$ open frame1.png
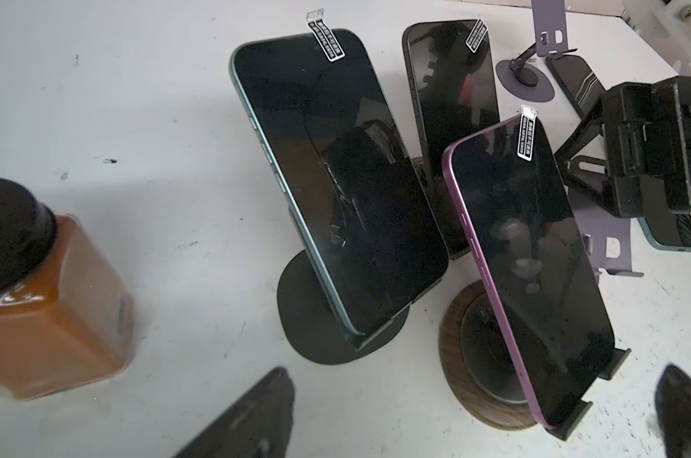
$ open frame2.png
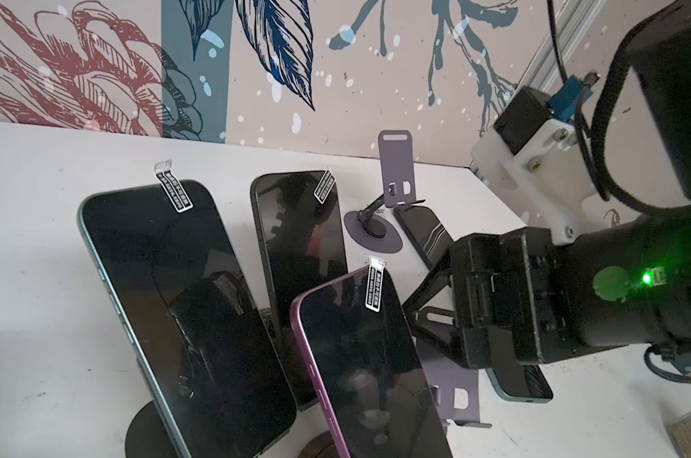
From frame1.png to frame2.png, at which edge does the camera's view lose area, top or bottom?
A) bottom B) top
A
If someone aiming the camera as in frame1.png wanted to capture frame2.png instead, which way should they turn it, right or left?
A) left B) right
B
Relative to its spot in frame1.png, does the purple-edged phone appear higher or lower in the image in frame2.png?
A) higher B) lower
B
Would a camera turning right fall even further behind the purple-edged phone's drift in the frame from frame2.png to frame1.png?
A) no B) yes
A
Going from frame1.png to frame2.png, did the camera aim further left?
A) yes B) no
B
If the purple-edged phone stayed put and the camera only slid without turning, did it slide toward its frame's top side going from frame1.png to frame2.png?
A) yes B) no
A
